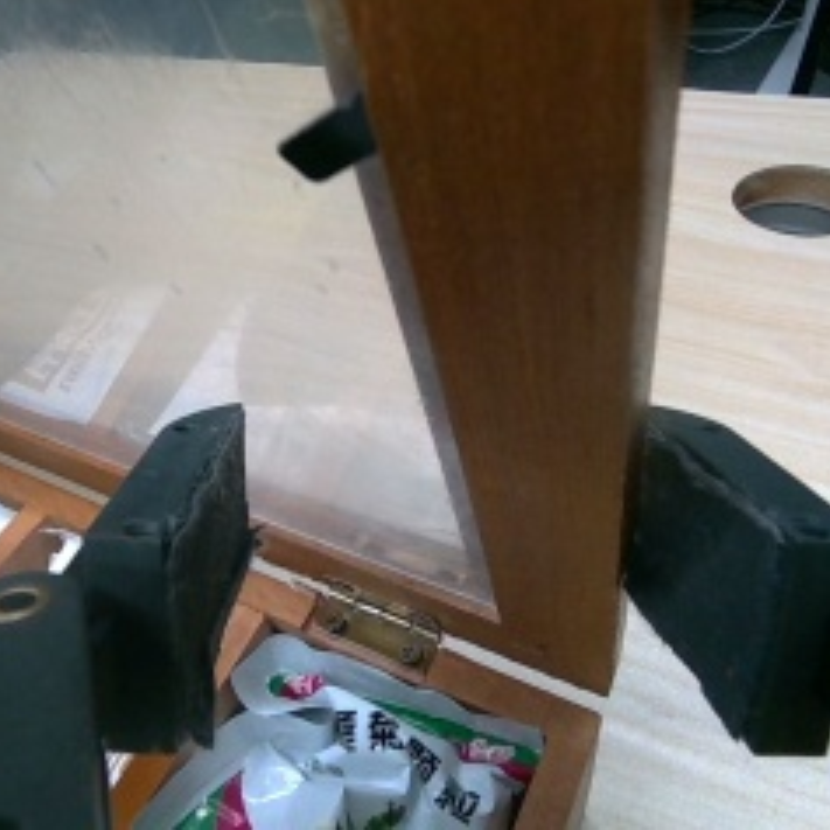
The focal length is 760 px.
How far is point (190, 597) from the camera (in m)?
0.073
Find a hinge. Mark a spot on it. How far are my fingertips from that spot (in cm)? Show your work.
Where the fingertips would meet: at (430, 453), depth ~ 11.2 cm
Hinge: at (369, 621), depth ~ 14.4 cm
Ahead = object depth - fingertip depth = 14.4 - 11.2 = 3.2 cm
Right of the fingertips ~ -0.9 cm
Down from the fingertips ~ 3.4 cm
Straight-line distance = sqrt(ahead**2 + right**2 + down**2) = sqrt(3.2**2 + (-0.9)**2 + 3.4**2) = 4.8 cm
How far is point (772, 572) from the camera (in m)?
0.066
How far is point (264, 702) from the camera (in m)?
0.141
